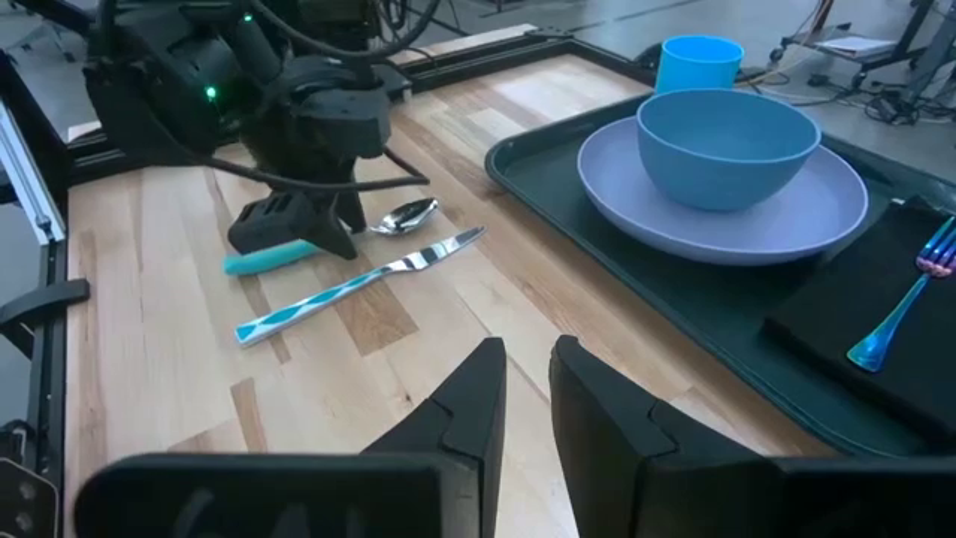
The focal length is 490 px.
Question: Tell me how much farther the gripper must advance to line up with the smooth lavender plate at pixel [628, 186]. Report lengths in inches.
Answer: Something like 15.1 inches.

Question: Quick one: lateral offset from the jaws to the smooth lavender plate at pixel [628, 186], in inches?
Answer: Best guess: 5.3 inches to the right.

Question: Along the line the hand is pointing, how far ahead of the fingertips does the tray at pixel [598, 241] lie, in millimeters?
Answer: That'd be 321 millimeters.

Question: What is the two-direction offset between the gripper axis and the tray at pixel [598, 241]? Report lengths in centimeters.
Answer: In the gripper's own frame, pointing the fingers straight at the tray at pixel [598, 241] calls for a shift of 9.5 centimeters to the right and 7.0 centimeters down.

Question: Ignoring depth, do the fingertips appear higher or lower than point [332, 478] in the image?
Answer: In the image, the fingertips appear higher than point [332, 478].

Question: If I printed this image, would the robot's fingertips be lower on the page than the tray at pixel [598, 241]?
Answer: Yes.

